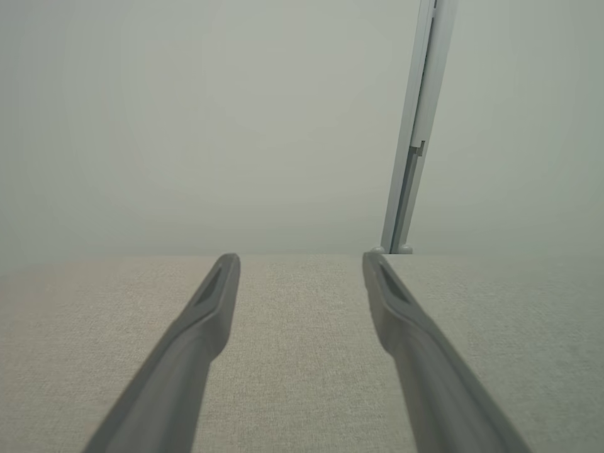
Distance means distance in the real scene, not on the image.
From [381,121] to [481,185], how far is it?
0.306 m

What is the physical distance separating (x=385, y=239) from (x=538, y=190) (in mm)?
405

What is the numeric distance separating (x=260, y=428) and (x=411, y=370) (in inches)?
7.15

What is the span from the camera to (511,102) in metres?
0.691

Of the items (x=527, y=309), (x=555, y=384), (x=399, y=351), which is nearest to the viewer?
(x=399, y=351)

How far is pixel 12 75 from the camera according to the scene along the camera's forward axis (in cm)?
56.3

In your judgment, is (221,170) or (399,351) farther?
(221,170)

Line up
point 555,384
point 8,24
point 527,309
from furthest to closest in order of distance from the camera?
1. point 8,24
2. point 527,309
3. point 555,384

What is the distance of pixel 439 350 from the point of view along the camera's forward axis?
0.217 ft

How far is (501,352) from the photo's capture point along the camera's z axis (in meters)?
0.274

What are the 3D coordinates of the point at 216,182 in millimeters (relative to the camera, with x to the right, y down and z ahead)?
(-185, -96, 680)

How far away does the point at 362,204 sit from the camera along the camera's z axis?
0.737 m

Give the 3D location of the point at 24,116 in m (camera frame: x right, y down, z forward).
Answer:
(-0.534, -0.213, 0.589)

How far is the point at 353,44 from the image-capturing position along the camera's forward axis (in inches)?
24.65

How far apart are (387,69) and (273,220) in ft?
1.323

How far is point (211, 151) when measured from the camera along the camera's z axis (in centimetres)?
65.8

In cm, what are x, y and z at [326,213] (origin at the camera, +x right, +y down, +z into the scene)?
(5.9, -2.9, 73.3)

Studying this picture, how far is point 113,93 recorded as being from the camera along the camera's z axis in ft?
1.967

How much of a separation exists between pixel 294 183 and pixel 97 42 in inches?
17.75

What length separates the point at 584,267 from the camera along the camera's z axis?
46.1cm

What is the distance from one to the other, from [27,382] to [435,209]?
785mm

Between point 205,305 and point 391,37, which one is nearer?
point 205,305

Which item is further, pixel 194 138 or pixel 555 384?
pixel 194 138
